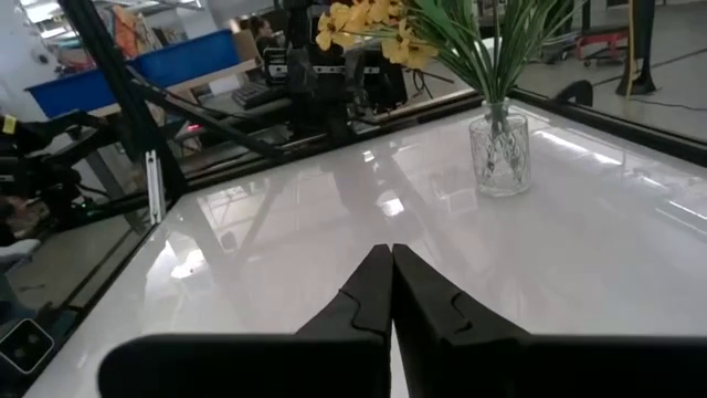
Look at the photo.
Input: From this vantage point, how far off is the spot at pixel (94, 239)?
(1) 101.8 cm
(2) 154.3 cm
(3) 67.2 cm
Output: 3
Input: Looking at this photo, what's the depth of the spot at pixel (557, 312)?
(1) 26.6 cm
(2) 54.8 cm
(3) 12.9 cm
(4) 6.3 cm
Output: 1
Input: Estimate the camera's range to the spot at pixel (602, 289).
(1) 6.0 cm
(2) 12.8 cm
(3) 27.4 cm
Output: 3
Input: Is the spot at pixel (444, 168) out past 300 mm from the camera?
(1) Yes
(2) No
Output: 1
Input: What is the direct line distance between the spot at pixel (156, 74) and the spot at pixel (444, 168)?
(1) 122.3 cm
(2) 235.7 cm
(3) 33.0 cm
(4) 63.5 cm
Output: 2
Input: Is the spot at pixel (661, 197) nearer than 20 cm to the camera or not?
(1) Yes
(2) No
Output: 2
